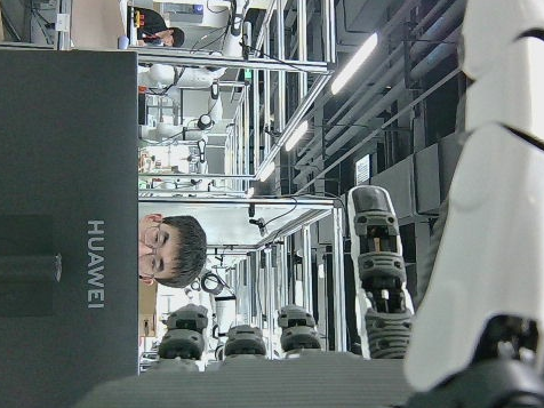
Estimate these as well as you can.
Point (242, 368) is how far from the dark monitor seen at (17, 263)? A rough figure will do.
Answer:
around 53 cm
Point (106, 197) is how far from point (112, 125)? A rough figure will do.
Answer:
around 9 cm
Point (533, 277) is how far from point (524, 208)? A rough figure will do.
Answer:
around 1 cm
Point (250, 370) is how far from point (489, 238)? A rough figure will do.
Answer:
around 5 cm
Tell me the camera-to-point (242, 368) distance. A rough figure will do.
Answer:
around 11 cm
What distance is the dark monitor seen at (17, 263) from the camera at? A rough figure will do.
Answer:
around 57 cm
